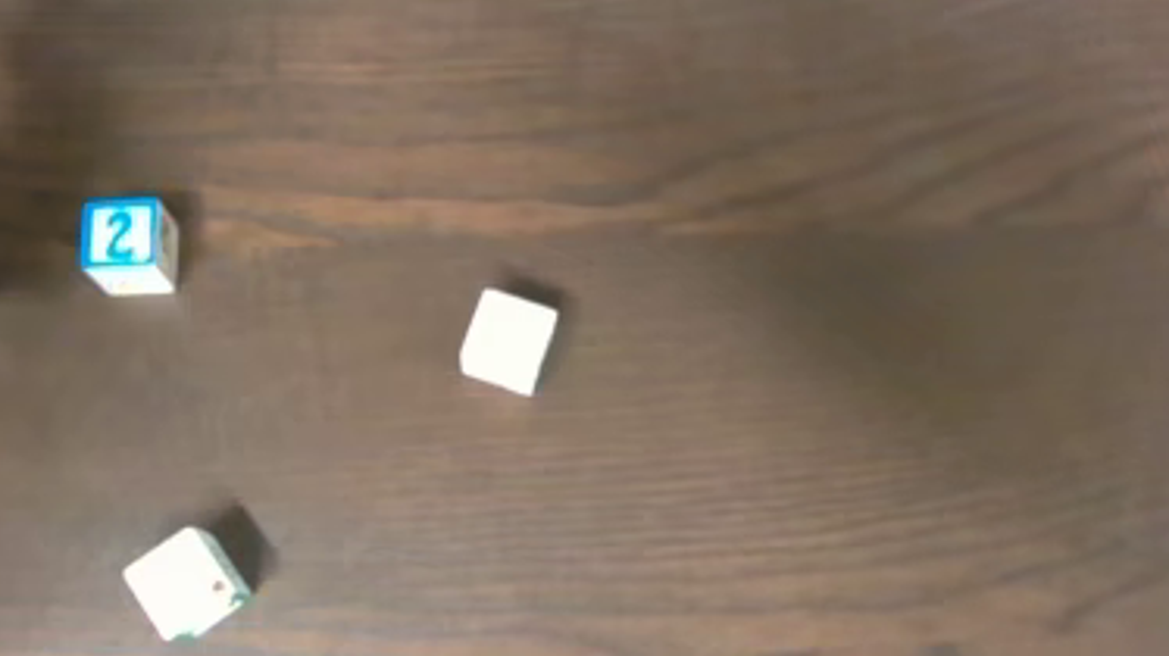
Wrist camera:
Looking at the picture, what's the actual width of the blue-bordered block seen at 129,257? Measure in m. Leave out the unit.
0.037
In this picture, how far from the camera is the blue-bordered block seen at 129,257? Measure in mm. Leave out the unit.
399
